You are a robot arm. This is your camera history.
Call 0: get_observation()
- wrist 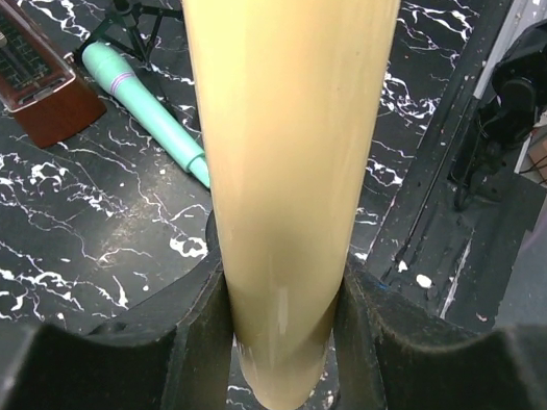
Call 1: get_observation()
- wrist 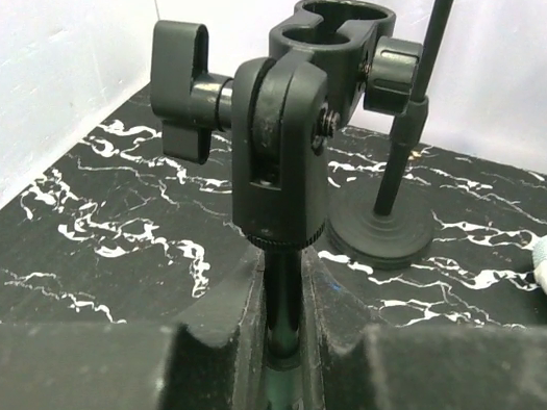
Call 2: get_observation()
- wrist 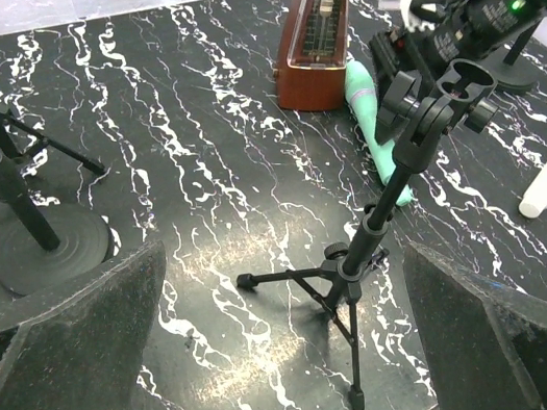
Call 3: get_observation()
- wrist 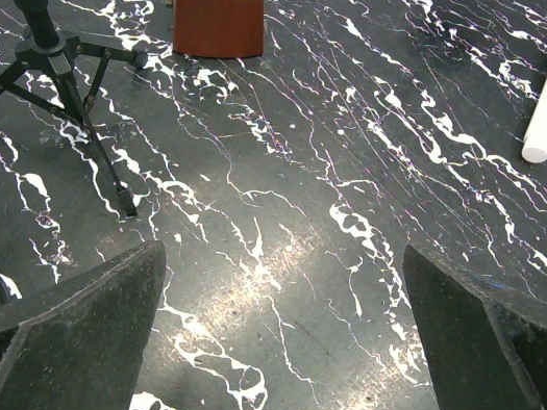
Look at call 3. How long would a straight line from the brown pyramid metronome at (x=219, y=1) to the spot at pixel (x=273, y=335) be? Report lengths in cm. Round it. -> 30cm
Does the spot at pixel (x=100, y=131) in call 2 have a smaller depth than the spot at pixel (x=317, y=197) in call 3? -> no
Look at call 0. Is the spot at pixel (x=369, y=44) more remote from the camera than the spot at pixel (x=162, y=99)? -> no
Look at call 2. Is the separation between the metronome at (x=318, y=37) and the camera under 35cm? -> no
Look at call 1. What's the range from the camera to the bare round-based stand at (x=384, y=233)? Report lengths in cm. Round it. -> 38cm
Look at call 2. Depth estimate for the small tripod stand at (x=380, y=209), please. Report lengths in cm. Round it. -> 26cm
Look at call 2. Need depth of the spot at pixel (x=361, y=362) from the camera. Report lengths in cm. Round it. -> 39cm
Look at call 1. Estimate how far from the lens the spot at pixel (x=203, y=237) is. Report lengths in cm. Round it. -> 40cm
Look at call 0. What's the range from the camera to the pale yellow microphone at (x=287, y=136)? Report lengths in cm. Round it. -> 7cm
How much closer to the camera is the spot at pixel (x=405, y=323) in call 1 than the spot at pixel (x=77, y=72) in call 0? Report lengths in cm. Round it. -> 13cm
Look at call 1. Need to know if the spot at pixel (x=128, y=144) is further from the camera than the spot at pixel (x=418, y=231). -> yes
